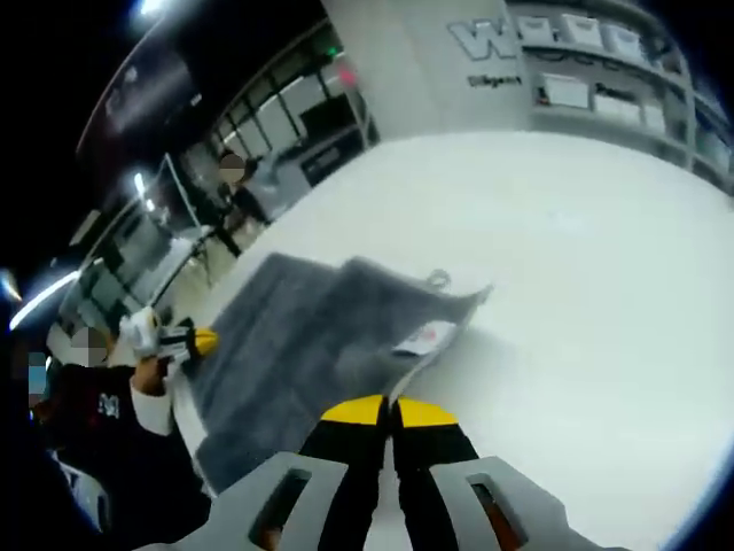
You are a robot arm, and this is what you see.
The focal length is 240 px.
How far into the scene is the spot at pixel (248, 219), counting from the camera (cm)?
260.1 cm
What's the distance from my viewpoint to the spot at pixel (438, 150) (cm)?
65.9 cm
depth from camera for the spot at pixel (251, 292)
[cm]
43.3 cm
I need the depth offset of the spot at pixel (340, 165) relative to the spot at pixel (531, 431), please. [cm]
208.0 cm
Does the camera see the spot at pixel (501, 178) at a greater distance than the spot at pixel (490, 149)? Yes or no?
no
